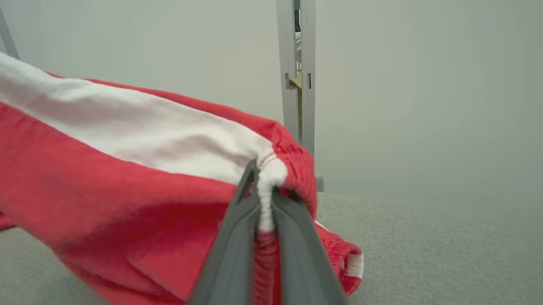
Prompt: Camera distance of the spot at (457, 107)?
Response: Looks like 20.4 inches.

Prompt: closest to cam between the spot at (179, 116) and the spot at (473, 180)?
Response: The spot at (179, 116) is nearer.

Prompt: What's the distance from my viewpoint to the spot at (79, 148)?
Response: It's 4.8 inches away.

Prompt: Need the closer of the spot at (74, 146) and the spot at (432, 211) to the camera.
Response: The nearer one is the spot at (74, 146).

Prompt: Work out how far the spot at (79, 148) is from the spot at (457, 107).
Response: roughly 24.5 inches

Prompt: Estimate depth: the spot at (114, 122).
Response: It's about 4.8 inches away.

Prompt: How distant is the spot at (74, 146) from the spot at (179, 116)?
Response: Roughly 2.3 inches.

